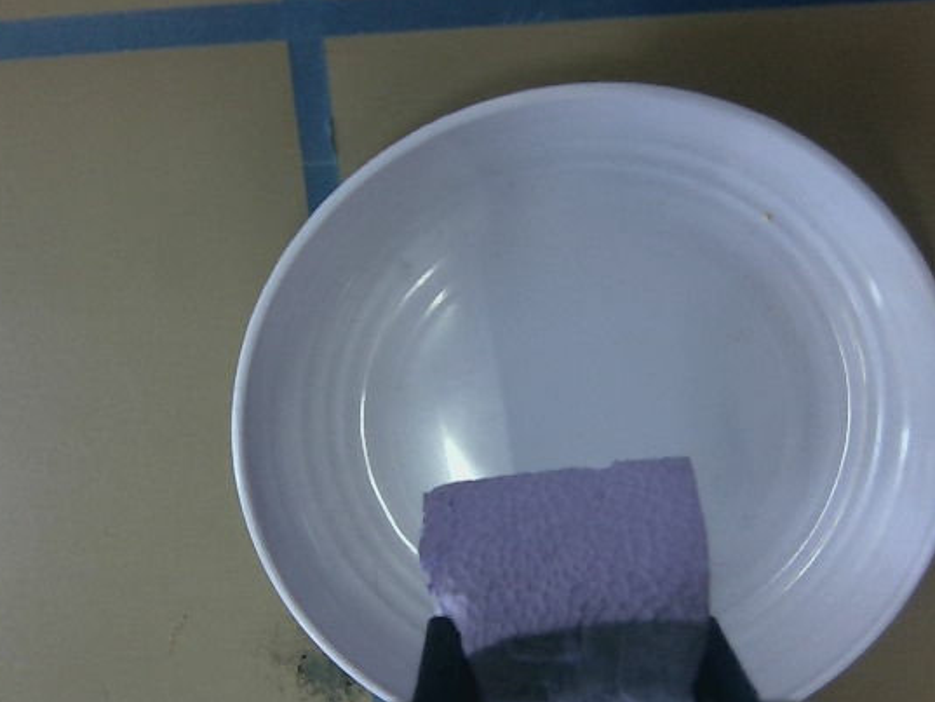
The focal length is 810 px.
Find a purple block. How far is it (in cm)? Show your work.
Pixel: (551, 551)
Endpoints: (427, 573), (703, 533)
Apparent size = √((703 - 427)² + (573 - 533)²) = 279 px
Actual size ≈ 5.3 cm
Depth = focal length × actual size / apparent size = 810 × 5.3 / 279 = 15.4 cm
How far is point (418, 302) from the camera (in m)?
0.228
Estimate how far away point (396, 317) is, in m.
0.229
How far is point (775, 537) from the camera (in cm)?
24.9
